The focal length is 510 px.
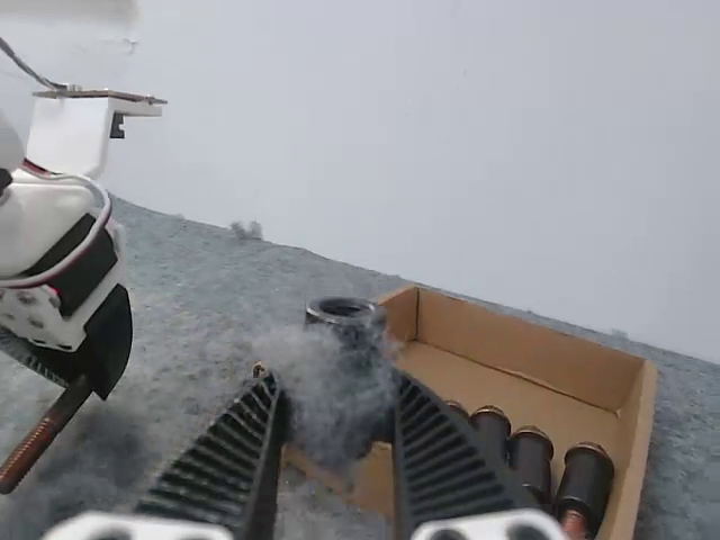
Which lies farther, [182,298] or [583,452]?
[182,298]

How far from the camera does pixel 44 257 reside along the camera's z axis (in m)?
0.17

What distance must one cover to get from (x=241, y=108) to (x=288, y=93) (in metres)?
0.06

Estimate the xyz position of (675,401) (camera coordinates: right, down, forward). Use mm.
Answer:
(187, 80, 313)

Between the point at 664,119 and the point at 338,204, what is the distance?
267 millimetres

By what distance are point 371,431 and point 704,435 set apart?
0.843 ft

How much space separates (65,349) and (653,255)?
37.0cm

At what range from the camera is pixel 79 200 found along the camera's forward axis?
0.19 m

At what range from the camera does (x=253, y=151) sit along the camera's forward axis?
1.640 ft

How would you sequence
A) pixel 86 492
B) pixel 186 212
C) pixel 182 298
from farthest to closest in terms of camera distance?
pixel 186 212 → pixel 182 298 → pixel 86 492

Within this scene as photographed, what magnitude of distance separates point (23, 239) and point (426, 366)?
21.8 cm

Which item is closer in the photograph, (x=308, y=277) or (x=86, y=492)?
(x=86, y=492)

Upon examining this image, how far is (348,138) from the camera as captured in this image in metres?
0.45

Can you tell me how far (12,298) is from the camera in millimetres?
174

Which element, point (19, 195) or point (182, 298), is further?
point (182, 298)

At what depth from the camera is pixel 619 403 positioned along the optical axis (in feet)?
0.93

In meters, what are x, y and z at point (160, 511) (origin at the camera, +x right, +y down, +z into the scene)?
(-0.031, 0.036, 0.076)

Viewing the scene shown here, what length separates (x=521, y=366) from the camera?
308 mm

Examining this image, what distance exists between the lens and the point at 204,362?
291mm

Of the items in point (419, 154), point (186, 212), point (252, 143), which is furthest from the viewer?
point (186, 212)

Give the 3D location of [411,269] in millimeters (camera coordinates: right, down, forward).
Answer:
(36, -1, 460)

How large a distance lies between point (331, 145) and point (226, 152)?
123 millimetres

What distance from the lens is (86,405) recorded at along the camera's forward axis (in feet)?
0.80
